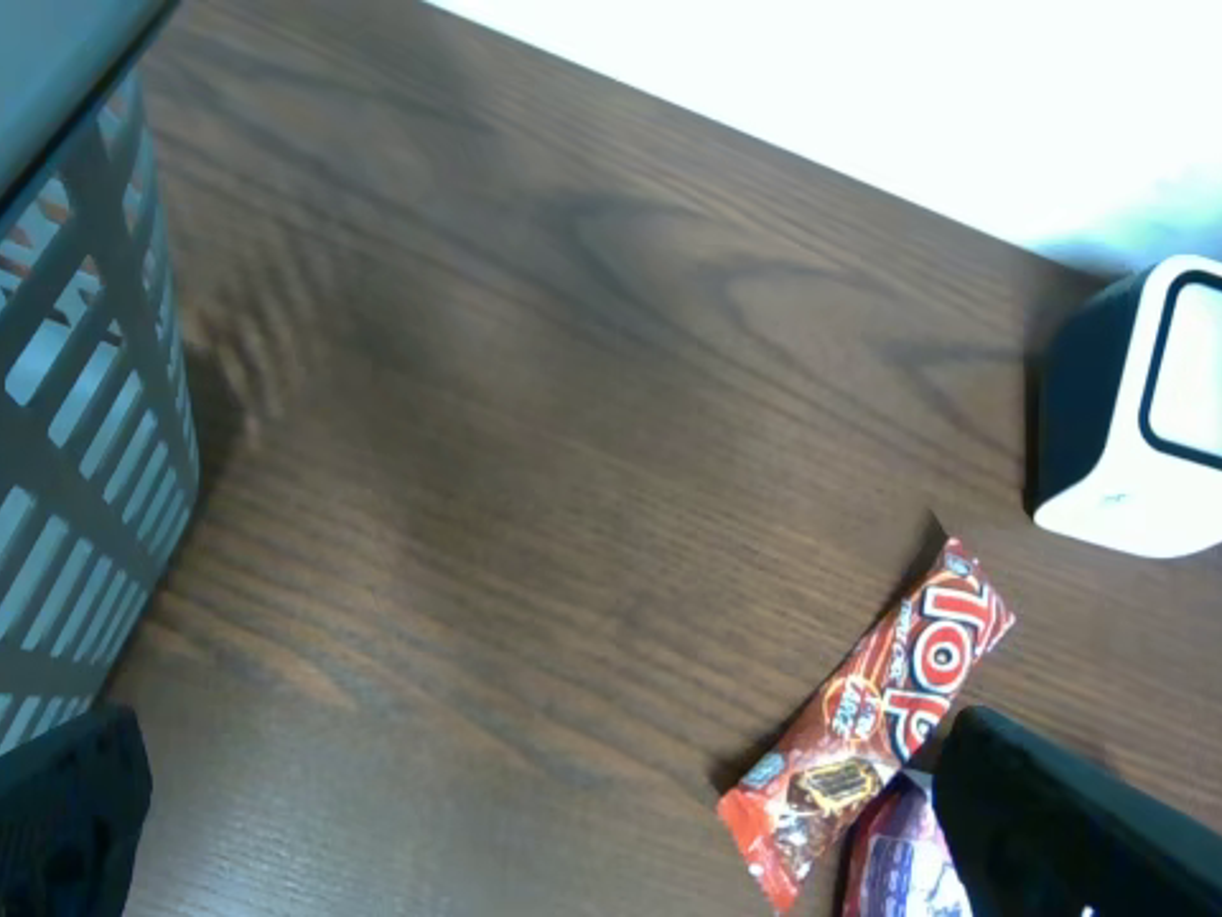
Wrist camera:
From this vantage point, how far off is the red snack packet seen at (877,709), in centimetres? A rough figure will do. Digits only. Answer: 35
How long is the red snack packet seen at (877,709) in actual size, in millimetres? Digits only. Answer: 162
